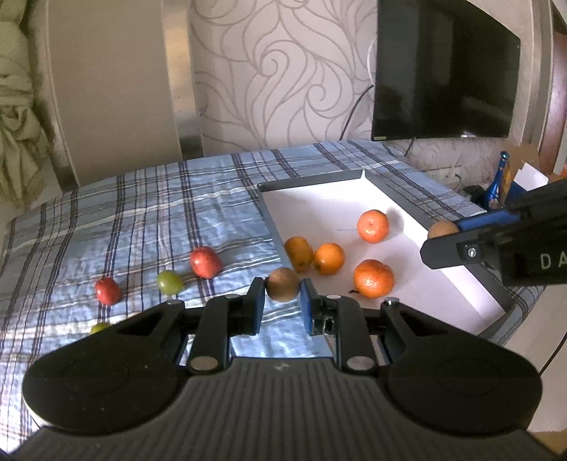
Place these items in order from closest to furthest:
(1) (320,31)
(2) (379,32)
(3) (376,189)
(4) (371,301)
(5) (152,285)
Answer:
1. (4) (371,301)
2. (5) (152,285)
3. (3) (376,189)
4. (2) (379,32)
5. (1) (320,31)

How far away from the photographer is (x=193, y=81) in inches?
19.34

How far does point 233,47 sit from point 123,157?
14.23 inches

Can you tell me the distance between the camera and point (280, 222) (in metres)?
0.352

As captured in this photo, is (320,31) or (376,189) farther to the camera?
(320,31)

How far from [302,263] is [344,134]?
1.929 feet

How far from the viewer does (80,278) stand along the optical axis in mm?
269

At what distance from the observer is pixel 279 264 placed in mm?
292

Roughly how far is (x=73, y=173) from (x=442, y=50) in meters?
1.080

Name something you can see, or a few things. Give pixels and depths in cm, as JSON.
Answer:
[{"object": "black TV", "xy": [442, 71], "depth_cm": 62.0}, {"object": "small brown round fruit", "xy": [282, 289], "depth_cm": 14.5}, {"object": "blue bottle", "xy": [498, 181], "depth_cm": 92.6}]

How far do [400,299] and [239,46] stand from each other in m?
0.605

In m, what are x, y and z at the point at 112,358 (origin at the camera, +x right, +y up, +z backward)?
(-0.045, -0.036, -0.052)

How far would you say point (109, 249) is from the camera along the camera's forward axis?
12.50 inches

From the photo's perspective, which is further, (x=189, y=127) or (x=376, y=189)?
(x=189, y=127)

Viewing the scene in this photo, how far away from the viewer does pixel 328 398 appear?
4.6 cm

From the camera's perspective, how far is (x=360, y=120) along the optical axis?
0.726 m

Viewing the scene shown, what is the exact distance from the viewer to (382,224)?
0.288 m

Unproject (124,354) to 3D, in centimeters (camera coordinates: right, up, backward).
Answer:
(-4.3, -3.5, -5.5)
